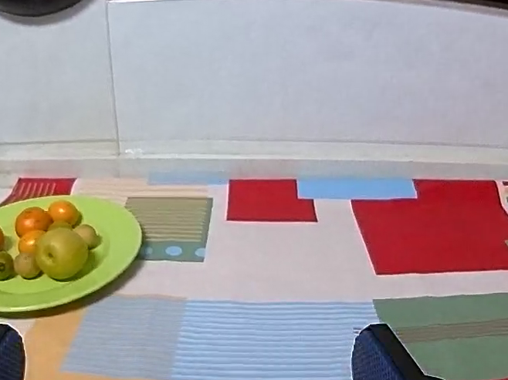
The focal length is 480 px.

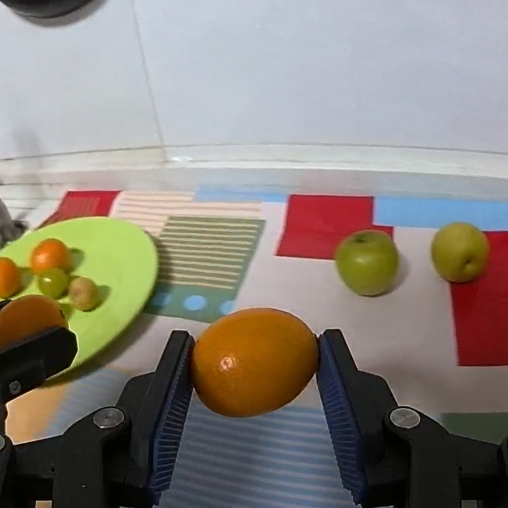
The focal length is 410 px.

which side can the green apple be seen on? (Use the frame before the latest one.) Left.
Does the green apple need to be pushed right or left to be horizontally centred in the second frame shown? Left.
